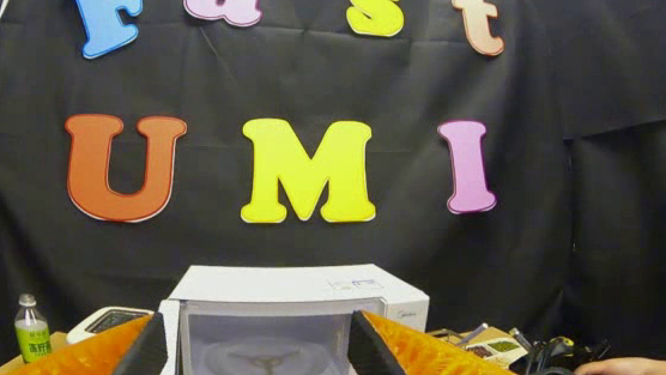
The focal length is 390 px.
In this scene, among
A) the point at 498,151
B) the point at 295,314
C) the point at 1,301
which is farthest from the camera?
the point at 498,151

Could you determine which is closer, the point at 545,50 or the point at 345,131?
the point at 345,131

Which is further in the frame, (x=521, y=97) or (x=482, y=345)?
(x=521, y=97)

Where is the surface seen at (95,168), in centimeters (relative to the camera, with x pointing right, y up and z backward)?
(-58.1, 4.2, -80.9)

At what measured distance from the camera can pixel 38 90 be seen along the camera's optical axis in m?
0.77

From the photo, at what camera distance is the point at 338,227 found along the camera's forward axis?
98.7 cm

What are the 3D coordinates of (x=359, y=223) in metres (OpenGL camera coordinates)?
(0.073, -0.108, -1.003)

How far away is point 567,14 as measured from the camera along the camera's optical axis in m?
1.09

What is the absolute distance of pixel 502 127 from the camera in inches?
44.38

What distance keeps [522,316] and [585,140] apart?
27.08 inches

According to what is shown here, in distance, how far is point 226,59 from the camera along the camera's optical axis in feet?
3.05

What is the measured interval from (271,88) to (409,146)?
1.388ft

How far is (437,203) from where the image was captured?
1056 millimetres

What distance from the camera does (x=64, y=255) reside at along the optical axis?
30.46 inches

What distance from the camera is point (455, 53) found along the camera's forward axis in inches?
43.72

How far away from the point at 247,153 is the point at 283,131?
115 millimetres

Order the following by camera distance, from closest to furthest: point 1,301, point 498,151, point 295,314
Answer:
point 295,314
point 1,301
point 498,151

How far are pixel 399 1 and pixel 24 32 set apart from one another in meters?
1.17

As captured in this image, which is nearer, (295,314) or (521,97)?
(295,314)

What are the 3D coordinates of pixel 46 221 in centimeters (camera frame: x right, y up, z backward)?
(-70.7, -11.9, -76.0)

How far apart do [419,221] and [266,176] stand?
0.44 meters

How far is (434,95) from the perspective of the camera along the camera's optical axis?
3.554ft

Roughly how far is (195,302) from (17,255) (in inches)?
24.93
